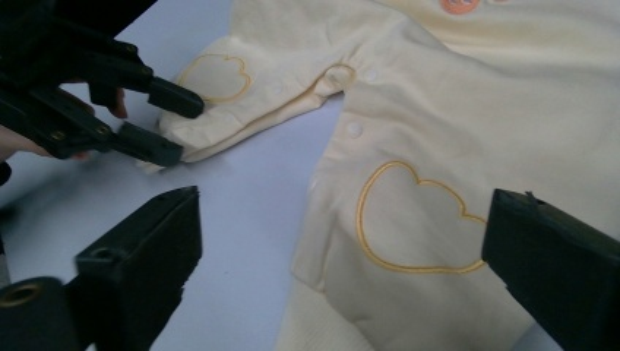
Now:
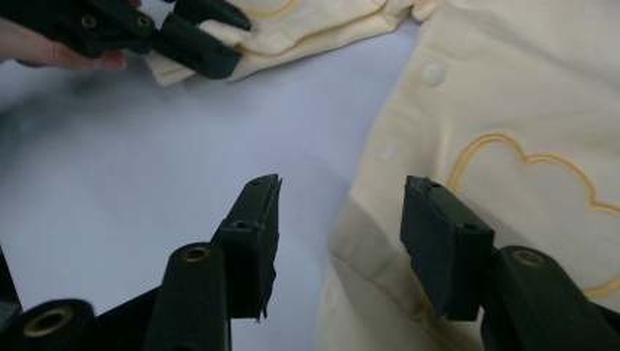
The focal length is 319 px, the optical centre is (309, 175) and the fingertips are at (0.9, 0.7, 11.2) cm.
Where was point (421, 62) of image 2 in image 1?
[345, 122]
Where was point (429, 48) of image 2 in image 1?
[349, 112]
